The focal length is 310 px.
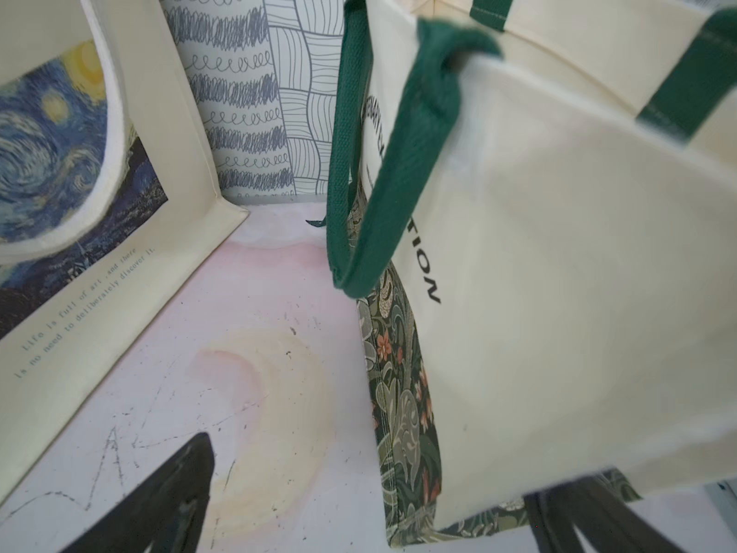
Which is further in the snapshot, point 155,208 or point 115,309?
point 155,208

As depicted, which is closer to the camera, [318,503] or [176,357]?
[318,503]

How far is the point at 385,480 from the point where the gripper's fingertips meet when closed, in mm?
156

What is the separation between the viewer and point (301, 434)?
0.802 feet

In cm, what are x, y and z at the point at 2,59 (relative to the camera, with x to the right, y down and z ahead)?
(-21.0, -11.6, 16.9)

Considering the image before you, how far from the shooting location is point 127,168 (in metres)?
0.28

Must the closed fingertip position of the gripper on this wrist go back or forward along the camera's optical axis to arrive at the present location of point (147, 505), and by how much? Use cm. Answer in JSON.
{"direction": "back", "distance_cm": 2.9}

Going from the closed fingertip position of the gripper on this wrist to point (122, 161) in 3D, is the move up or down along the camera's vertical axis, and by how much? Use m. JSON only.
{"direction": "up", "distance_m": 0.124}

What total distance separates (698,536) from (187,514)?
12.53 inches

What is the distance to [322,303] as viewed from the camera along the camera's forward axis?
0.32m

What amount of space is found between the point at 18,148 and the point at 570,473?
0.32 m

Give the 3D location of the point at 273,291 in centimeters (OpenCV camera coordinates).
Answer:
(-10.2, 1.5, 32.9)

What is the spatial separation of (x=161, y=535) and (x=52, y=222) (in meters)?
0.26

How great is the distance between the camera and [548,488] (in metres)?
0.08

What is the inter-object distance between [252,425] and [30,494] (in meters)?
0.15

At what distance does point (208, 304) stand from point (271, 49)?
0.856ft

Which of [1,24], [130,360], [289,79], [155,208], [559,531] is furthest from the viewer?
[289,79]

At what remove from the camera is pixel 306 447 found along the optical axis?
0.782ft

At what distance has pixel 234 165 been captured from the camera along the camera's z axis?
0.41 metres

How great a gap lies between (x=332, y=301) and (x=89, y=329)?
223 millimetres

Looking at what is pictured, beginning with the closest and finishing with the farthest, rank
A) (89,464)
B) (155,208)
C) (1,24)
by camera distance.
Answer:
1. (1,24)
2. (89,464)
3. (155,208)

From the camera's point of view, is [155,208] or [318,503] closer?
[318,503]

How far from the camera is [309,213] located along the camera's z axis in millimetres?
408

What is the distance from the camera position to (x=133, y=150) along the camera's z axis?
10.85 inches

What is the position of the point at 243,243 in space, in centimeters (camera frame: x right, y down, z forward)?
(-15.1, -3.8, 37.1)

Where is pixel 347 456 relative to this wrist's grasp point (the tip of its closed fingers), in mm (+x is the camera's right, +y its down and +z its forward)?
(-15, 78, 139)

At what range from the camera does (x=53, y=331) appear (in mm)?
252
